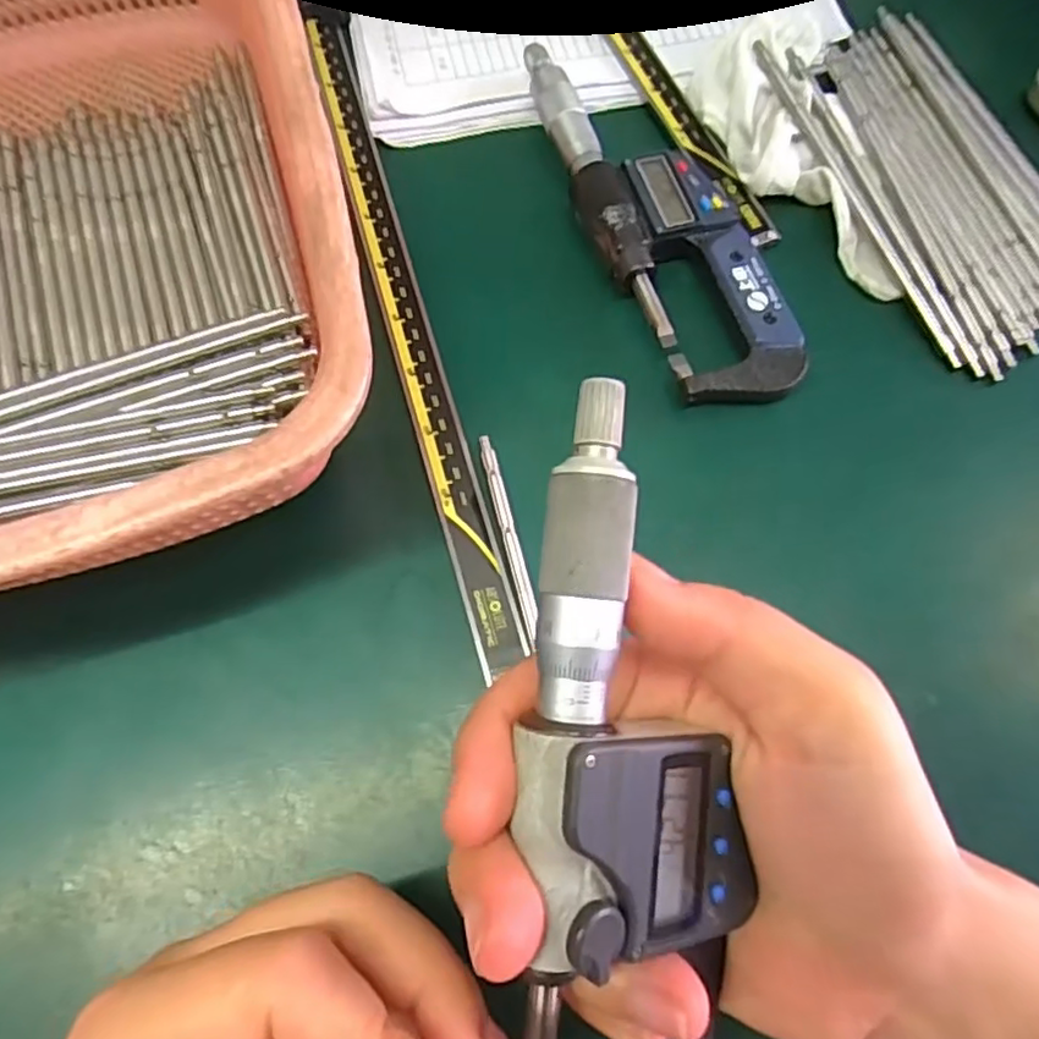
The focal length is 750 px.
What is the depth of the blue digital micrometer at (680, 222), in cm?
29.8
